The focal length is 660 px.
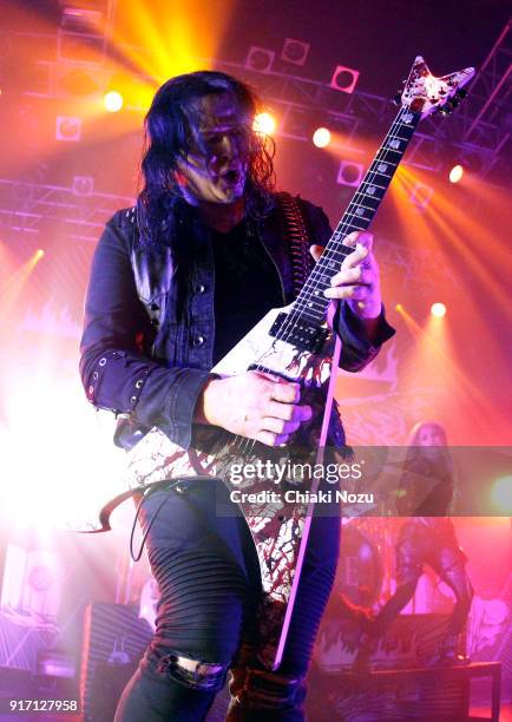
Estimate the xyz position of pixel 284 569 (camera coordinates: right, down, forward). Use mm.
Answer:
(69, 499, 1575)

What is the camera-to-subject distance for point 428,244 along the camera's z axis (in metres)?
7.96

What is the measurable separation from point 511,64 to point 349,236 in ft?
17.0

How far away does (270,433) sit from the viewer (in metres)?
1.53

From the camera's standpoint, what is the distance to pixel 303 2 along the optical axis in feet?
17.9

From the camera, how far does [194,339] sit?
1882 millimetres

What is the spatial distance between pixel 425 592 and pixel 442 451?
1.37 metres

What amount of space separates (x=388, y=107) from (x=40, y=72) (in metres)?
3.32

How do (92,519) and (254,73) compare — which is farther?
(254,73)

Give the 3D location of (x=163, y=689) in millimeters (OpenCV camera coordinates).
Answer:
(-209, 742, 1484)

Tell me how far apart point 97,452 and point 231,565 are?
5407 millimetres

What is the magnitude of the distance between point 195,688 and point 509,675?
5.03 metres

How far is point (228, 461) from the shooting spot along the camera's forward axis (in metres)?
1.69

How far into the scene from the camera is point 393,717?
13.6 ft

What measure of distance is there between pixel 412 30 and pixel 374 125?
3.48ft

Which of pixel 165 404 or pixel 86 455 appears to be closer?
pixel 165 404

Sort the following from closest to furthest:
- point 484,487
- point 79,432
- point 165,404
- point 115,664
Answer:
point 165,404
point 115,664
point 484,487
point 79,432

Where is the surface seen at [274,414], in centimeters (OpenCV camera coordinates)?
(4, 12, 153)

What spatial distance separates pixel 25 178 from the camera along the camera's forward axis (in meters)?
7.28

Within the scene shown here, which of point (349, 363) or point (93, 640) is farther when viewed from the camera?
point (93, 640)

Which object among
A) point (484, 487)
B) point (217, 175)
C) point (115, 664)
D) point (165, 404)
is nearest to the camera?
point (165, 404)

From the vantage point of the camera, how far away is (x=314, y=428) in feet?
5.45

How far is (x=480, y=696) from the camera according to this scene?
205 inches
